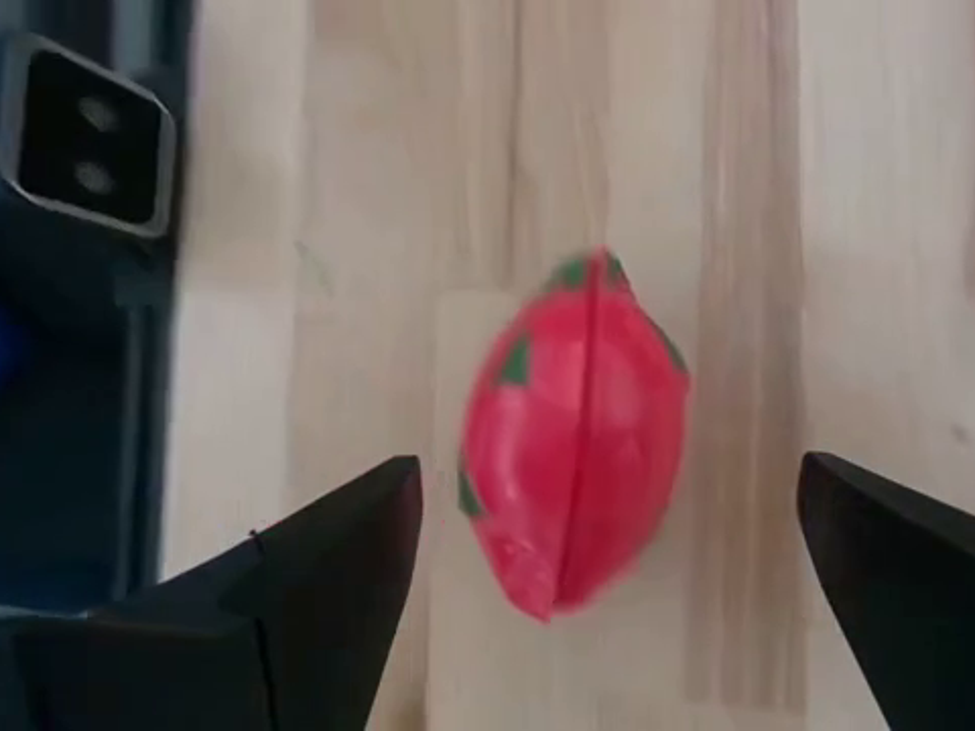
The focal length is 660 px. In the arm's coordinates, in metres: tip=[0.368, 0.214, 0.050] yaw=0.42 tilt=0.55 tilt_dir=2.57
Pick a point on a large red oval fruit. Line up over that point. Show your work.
Large red oval fruit: at (571, 439)
Going straight down, the gripper lands at: (623, 475)
Offset right in the picture ≈ -0.008 m
Offset up in the picture ≈ 0.006 m
Picture right, in the arm's axes = (cos(yaw), sin(yaw)) = (cos(0.42), sin(0.42)) = (0.913, 0.408)
Picture up, in the arm's axes = (-sin(yaw), cos(yaw)) = (-0.408, 0.913)
Move = offset right · picture right + offset up · picture up = -0.008 · (0.913, 0.408) + 0.006 · (-0.408, 0.913) = (-0.010, 0.002) m
New position = tip + move = (0.368, 0.214) + (-0.010, 0.002) = (0.358, 0.216) m
Length of the move = √((-0.010)² + 0.002²) = 0.010 m
Lined up before the move (within 0.02 m)? 0.010 < 0.02, so yes
